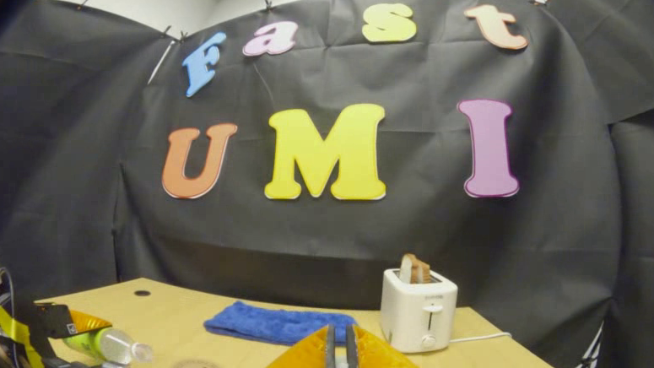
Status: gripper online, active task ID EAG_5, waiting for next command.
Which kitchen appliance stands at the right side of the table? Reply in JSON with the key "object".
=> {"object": "toaster"}
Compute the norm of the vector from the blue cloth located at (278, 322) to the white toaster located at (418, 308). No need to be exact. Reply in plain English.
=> I'd say 35 cm.
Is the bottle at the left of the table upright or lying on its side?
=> Lying on its side
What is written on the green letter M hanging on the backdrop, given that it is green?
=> The M is yellow, with no writing visible on it.
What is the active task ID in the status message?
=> The active task ID is EAG_5.
